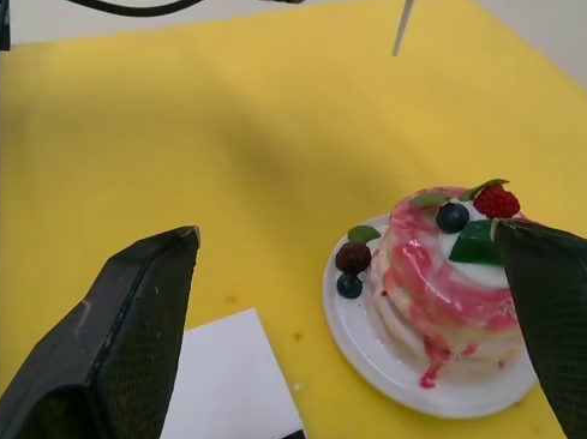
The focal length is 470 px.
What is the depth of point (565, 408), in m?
0.07
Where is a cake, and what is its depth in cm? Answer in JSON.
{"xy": [437, 295], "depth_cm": 19.7}
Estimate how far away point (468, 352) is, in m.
0.20
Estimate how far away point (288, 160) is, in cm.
32.7
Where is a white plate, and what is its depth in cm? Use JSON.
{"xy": [450, 400], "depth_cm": 21.8}
